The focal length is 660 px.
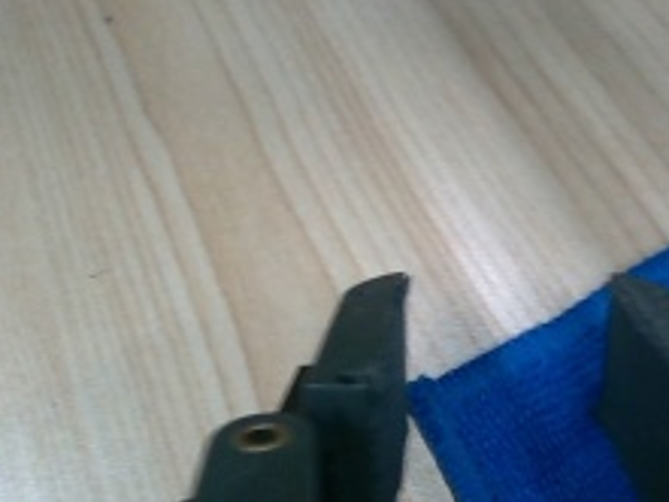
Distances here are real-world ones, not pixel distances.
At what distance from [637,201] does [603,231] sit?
10mm

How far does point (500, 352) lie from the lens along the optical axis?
0.363ft

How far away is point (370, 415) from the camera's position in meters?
0.070

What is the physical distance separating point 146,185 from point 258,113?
0.088 ft

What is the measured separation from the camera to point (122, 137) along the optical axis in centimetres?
14.6

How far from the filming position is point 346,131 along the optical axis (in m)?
0.138

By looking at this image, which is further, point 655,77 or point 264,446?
point 655,77

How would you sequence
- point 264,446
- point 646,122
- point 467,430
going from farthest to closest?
point 646,122 → point 467,430 → point 264,446

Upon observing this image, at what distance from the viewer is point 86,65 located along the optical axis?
15.7cm

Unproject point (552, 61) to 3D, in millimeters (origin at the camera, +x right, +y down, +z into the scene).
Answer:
(47, -41, 140)

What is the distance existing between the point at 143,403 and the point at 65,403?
0.013m

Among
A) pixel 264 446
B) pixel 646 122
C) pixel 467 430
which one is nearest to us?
pixel 264 446

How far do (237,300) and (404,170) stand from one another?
0.041m

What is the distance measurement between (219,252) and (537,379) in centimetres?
6.3

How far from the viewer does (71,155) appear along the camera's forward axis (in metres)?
0.145

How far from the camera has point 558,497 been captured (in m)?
0.098

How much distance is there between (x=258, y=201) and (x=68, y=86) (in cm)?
5.3

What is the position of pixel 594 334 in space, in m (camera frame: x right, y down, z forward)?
(0.046, 0.015, 0.109)

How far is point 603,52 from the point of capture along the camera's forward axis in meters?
0.139

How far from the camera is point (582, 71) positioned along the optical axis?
0.450 ft

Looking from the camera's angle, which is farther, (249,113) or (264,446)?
(249,113)

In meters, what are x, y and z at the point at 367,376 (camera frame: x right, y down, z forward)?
(0.004, 0.014, 0.071)

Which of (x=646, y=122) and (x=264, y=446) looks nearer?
(x=264, y=446)
